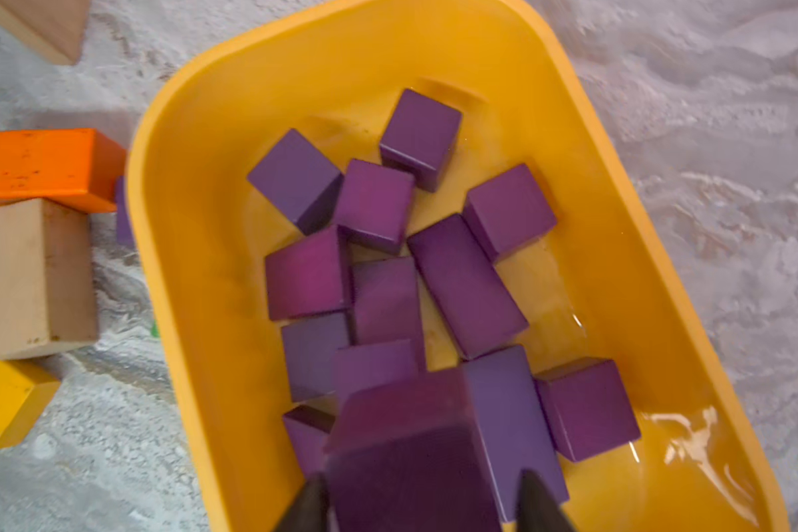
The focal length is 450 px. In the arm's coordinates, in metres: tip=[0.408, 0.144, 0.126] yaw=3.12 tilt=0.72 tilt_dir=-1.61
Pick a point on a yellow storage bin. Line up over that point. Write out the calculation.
Yellow storage bin: at (674, 506)
Where the gripper would land: (418, 498)
Error right in the picture ≈ 0.103 m
Error up in the picture ≈ -0.024 m
Picture right, in the arm's axes = (cos(yaw), sin(yaw)) = (cos(3.12), sin(3.12)) = (-1.000, 0.022)
Picture up, in the arm's axes = (-sin(yaw), cos(yaw)) = (-0.022, -1.000)
Move = error right * picture right + error up * picture up = 0.103 * (-1.000, 0.022) + (-0.024) * (-0.022, -1.000) = (-0.102, 0.026) m
Goal = tip + move = (0.408, 0.144) + (-0.102, 0.026) = (0.306, 0.170) m
Distance to move = sqrt((-0.102)^2 + 0.026^2) = 0.105 m
Lined up to begin with (within 0.02 m)? 0.105 >= 0.02, so no
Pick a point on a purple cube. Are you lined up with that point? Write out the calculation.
Purple cube: at (483, 318)
Where the gripper would land: (418, 498)
Error right in the picture ≈ 0.028 m
Error up in the picture ≈ 0.045 m
Picture right, in the arm's axes = (cos(yaw), sin(yaw)) = (cos(3.12), sin(3.12)) = (-1.000, 0.022)
Picture up, in the arm's axes = (-sin(yaw), cos(yaw)) = (-0.022, -1.000)
Move = error right * picture right + error up * picture up = 0.028 * (-1.000, 0.022) + 0.045 * (-0.022, -1.000) = (-0.029, -0.044) m
Goal = tip + move = (0.408, 0.144) + (-0.029, -0.044) = (0.379, 0.100) m
Distance to move = sqrt((-0.029)^2 + (-0.044)^2) = 0.053 m
Lined up (within 0.02 m)? 0.053 >= 0.02, so no
